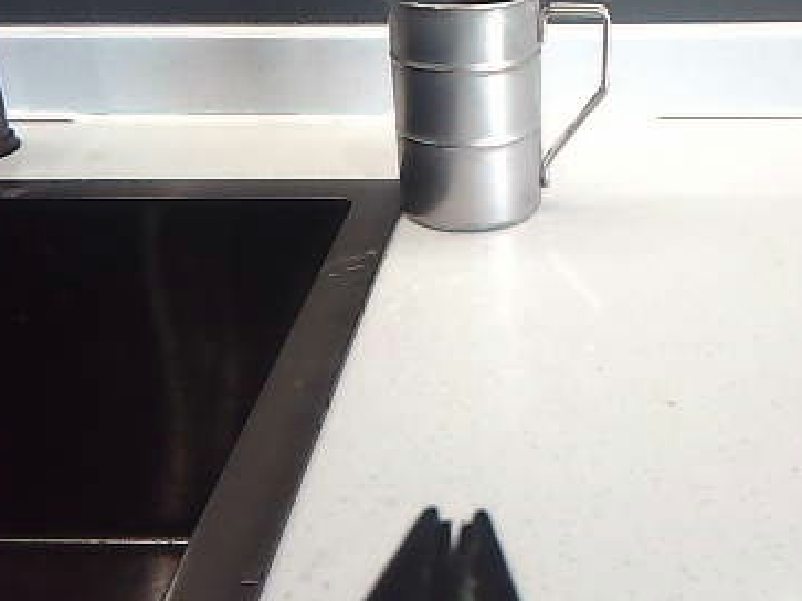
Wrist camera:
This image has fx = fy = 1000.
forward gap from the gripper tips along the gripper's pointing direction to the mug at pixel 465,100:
0.324 m
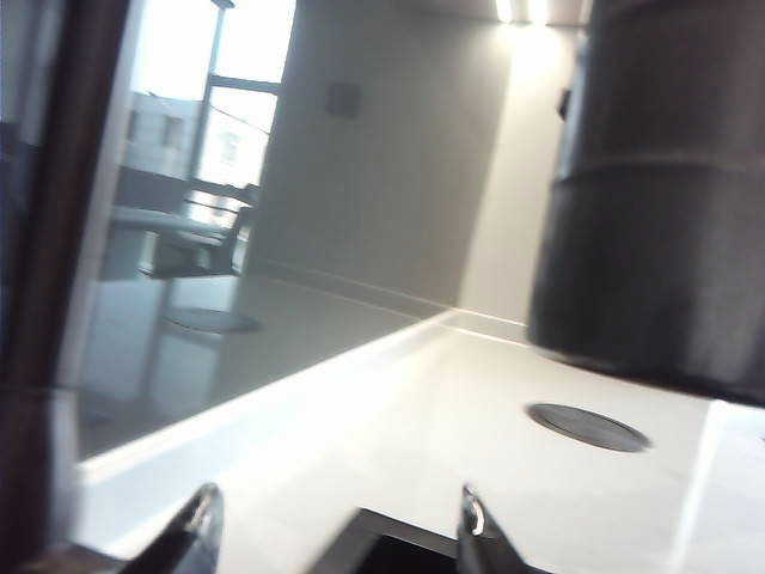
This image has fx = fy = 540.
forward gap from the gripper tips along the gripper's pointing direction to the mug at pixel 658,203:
0.047 m
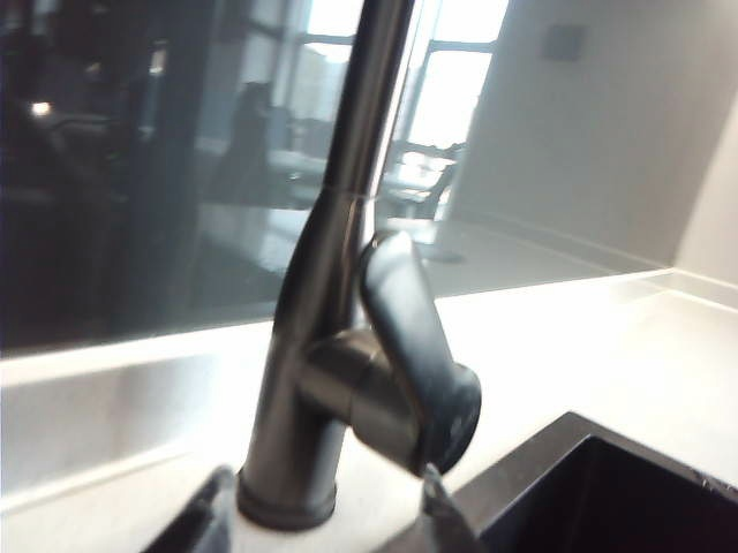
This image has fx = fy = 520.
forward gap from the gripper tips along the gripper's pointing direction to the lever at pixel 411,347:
0.057 m
